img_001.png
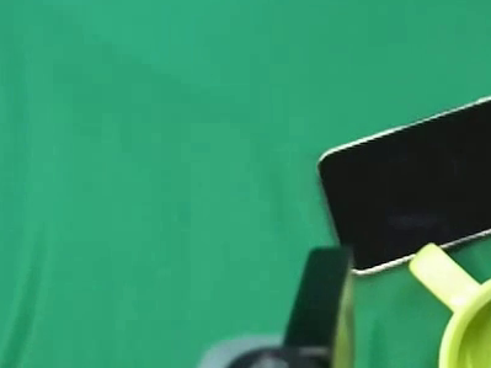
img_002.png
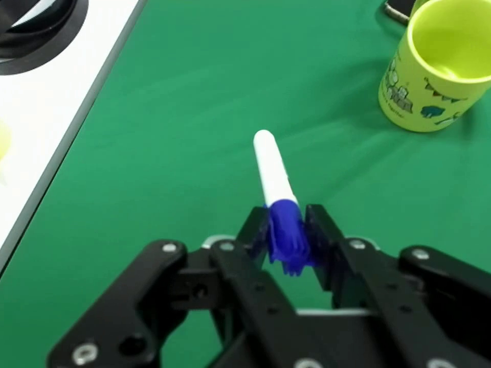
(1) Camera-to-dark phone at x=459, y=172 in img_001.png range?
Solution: 487 mm
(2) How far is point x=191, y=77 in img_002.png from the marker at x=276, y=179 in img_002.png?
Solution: 274 mm
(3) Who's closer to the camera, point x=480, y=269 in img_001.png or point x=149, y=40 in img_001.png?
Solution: Point x=480, y=269 in img_001.png
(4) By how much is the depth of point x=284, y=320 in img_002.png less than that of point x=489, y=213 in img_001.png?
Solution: 395 mm
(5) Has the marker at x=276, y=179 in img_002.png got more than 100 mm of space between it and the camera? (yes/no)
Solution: Yes
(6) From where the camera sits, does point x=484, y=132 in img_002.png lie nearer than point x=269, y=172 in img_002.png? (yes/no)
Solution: No
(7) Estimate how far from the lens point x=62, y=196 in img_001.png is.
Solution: 564 mm
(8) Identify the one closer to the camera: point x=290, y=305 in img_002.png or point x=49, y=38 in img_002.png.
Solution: Point x=290, y=305 in img_002.png
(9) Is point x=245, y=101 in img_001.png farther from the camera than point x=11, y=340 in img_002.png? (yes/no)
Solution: Yes
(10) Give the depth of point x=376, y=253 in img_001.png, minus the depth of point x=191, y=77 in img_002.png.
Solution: 66 mm
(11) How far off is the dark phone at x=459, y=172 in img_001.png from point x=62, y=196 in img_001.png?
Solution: 234 mm
